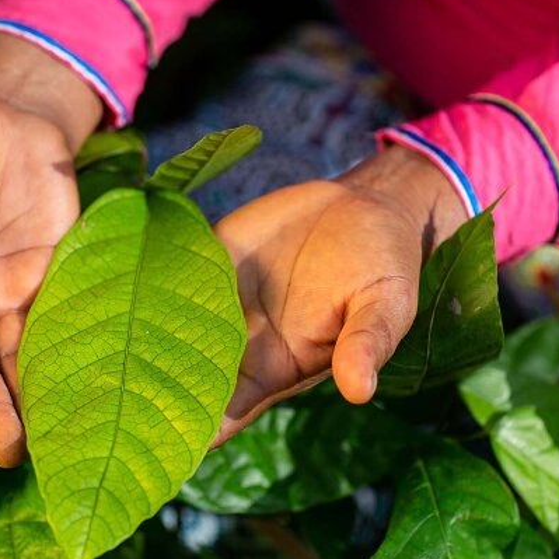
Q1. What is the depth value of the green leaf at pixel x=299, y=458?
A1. about 83.4 cm

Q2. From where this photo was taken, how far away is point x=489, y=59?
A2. about 108.7 cm

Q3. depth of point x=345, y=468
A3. about 82.4 cm

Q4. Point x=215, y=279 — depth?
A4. about 75.5 cm

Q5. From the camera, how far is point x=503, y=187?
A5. about 88.8 cm

